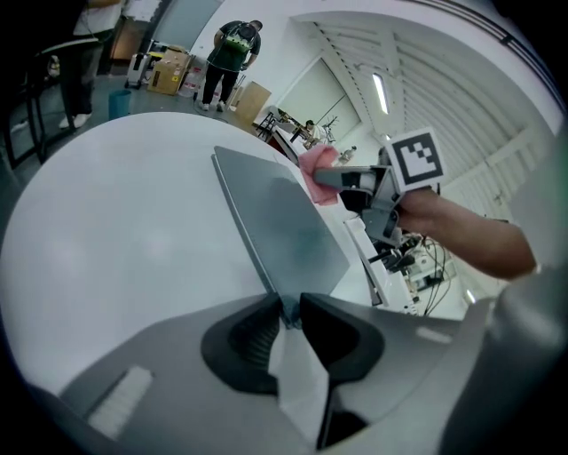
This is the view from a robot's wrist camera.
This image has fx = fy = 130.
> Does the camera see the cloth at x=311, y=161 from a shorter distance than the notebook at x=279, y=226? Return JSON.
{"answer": false}
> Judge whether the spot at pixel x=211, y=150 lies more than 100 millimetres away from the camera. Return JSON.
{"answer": true}
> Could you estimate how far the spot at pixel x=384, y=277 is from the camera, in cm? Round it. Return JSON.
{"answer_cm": 104}
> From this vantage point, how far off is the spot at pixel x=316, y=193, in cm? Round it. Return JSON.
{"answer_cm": 24}
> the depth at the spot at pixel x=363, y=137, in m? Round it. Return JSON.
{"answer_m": 5.13}
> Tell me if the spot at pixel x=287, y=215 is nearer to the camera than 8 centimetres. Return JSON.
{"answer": false}
